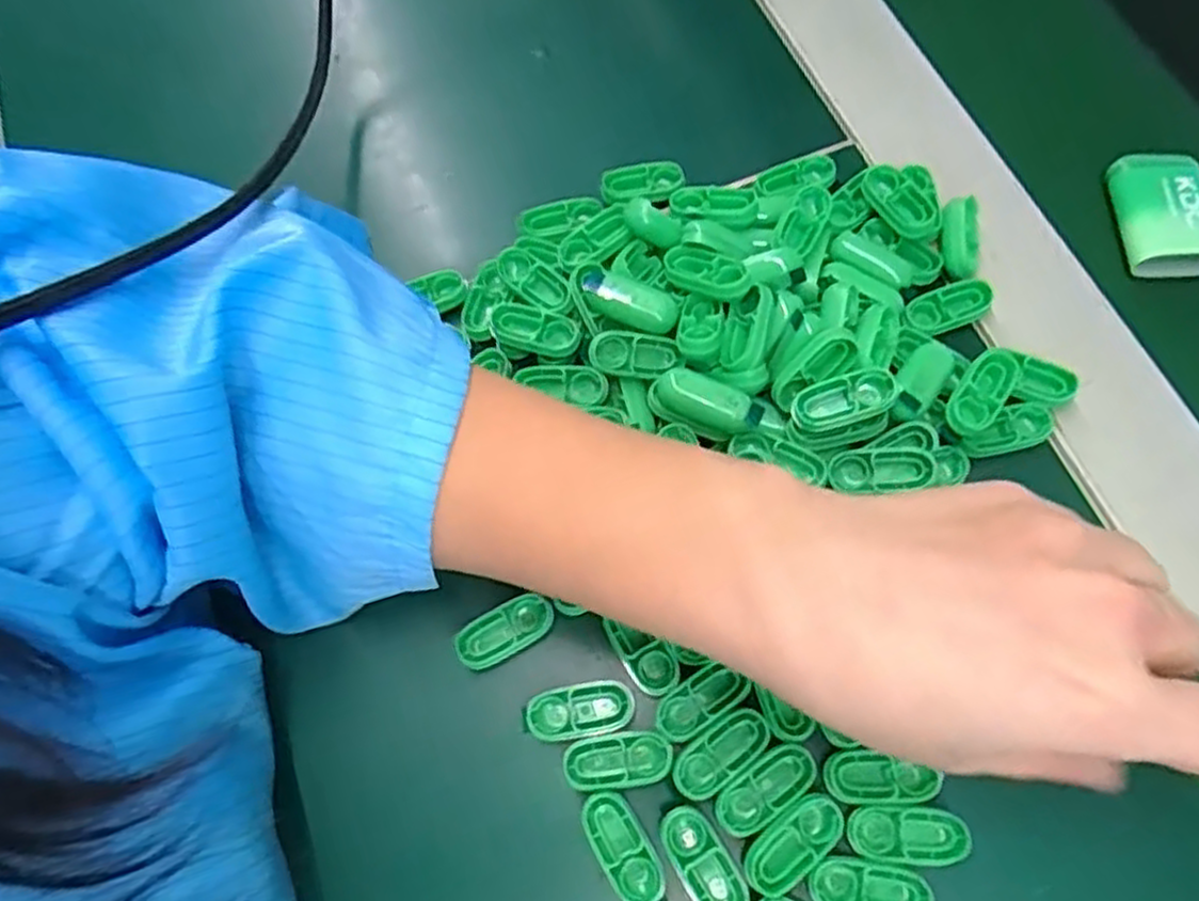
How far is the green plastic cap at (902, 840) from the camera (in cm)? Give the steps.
Edges: (846, 836), (971, 836)
True size ≈ 3.7 cm
Size in pixels = 971 − 846 = 125 px
Focal length ≈ 800 px
Distance from the camera = focal length × true size / size in pixels = 800 × 3.7 / 125 = 23.7 cm
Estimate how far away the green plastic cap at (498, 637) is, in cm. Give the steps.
Edges: (458, 658), (552, 605)
True size ≈ 3.6 cm
Size in pixels = √((552 − 458)² + (658 − 605)²) = 108 px
Distance from the camera = focal length × true size / size in pixels = 800 × 3.6 / 108 = 26.7 cm
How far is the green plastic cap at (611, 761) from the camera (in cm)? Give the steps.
Edges: (563, 769), (673, 753)
True size ≈ 3.5 cm
Size in pixels = √((673 − 563)² + (769 − 753)²) = 111 px
Distance from the camera = focal length × true size / size in pixels = 800 × 3.5 / 111 = 25.2 cm
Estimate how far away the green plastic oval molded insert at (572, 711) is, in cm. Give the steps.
Edges: (524, 722), (635, 702)
True size ≈ 3.7 cm
Size in pixels = √((635 − 524)² + (722 − 702)²) = 113 px
Distance from the camera = focal length × true size / size in pixels = 800 × 3.7 / 113 = 26.2 cm
